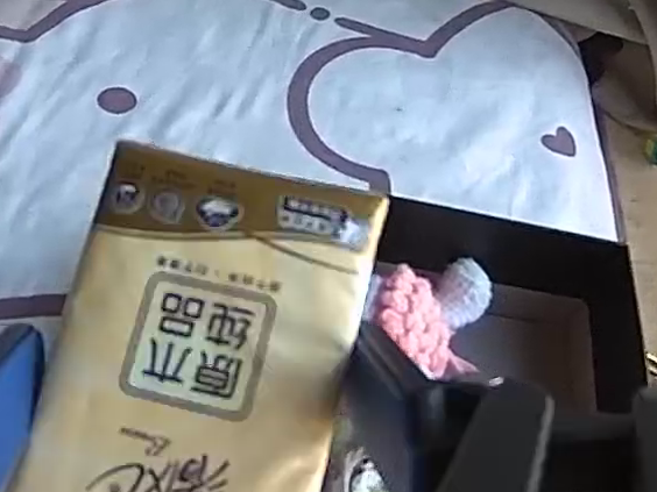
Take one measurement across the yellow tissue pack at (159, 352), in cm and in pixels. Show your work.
True size ≈ 4.4 cm
Edges: (61, 329), (338, 395)
Apparent size = √((338 - 61)² + (395 - 329)²) = 285 px
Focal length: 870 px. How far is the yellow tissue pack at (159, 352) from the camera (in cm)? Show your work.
Depth = focal length × true size / apparent size = 870 × 4.4 / 285 = 13.4 cm
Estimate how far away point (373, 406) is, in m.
0.115
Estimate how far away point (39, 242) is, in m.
0.410
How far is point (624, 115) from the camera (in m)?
0.589
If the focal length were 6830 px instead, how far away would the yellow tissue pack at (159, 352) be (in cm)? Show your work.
Depth = focal length × true size / apparent size = 6830 × 4.4 / 285 = 105.4 cm
